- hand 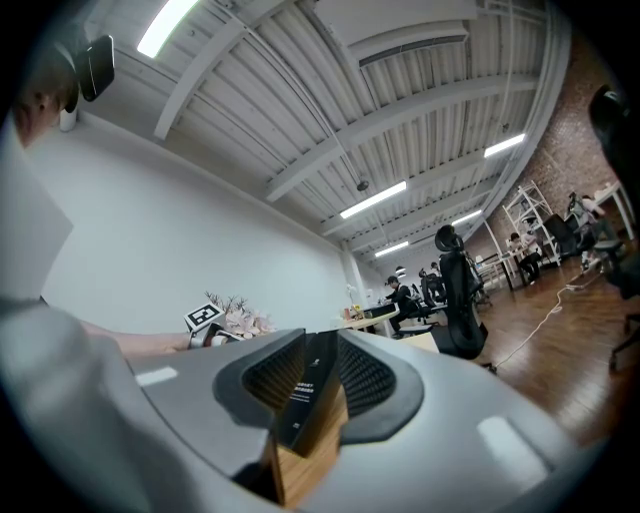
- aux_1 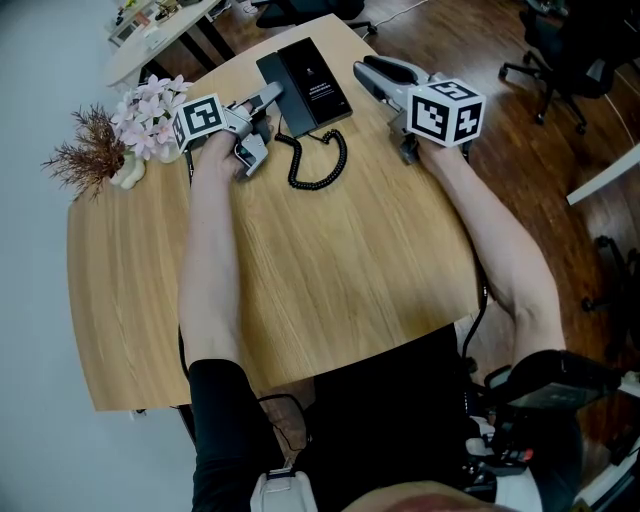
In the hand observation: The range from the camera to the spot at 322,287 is 2.9 m.
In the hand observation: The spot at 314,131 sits 1.6 m from the camera.
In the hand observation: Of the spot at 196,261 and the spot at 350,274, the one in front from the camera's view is the spot at 196,261.
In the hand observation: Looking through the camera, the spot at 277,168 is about 2.1 m away.
